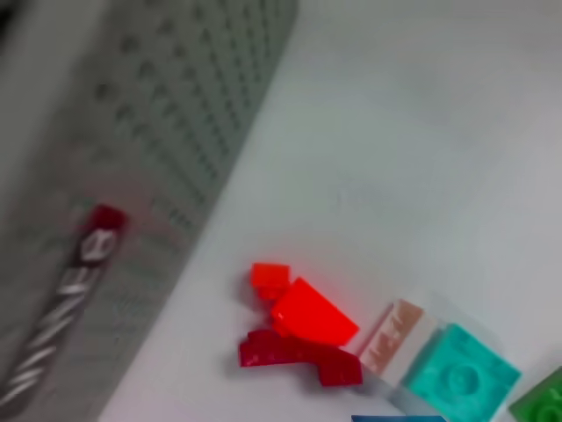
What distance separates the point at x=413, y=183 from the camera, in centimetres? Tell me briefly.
The point at x=413, y=183 is at a depth of 23.3 centimetres.
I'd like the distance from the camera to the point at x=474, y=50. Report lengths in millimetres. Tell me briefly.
The point at x=474, y=50 is at a depth of 242 millimetres.
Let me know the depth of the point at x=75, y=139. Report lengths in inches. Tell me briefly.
The camera sees the point at x=75, y=139 at a depth of 3.9 inches.
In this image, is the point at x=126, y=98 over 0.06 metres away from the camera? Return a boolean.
true
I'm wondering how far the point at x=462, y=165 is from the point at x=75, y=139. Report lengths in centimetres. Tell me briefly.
The point at x=75, y=139 and the point at x=462, y=165 sit about 17.9 centimetres from each other.
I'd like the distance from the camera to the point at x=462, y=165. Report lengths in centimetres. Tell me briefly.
Looking through the camera, the point at x=462, y=165 is about 23.4 centimetres away.
